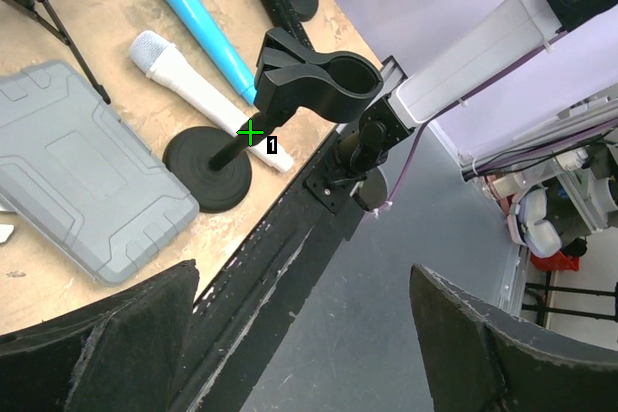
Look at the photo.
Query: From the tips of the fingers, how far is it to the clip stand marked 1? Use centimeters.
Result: 23.7 centimeters
